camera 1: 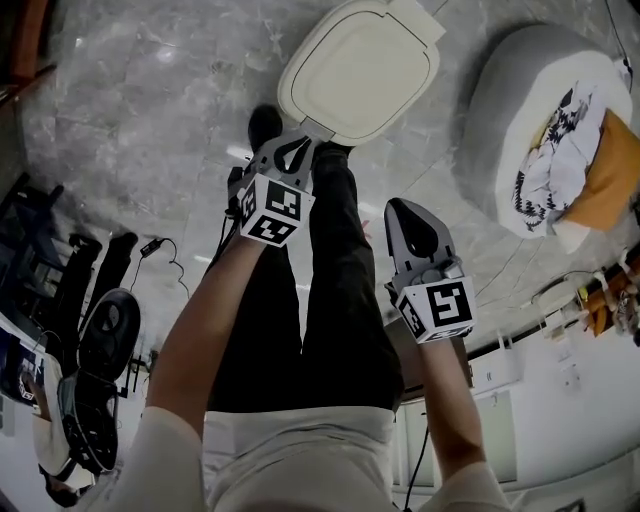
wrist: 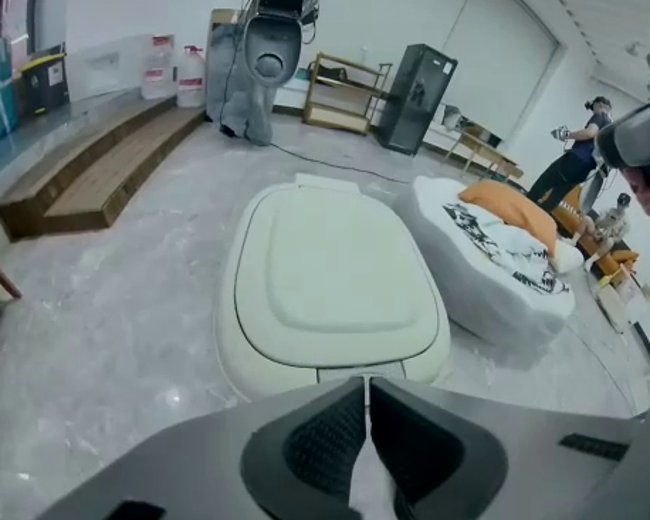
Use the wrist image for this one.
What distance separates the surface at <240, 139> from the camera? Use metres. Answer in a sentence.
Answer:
The camera is 1.43m from the surface at <240, 139>.
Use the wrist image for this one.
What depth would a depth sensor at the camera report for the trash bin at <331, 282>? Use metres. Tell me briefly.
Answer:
0.19m, roughly.
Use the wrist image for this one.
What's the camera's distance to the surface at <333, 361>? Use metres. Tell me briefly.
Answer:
Estimated at 0.14m.
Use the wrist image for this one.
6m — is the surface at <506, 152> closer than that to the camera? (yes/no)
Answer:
Yes
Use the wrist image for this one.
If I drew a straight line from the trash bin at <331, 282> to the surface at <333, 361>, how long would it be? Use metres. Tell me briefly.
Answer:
roughly 0.07m
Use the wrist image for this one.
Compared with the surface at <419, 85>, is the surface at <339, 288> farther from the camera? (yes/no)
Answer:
No
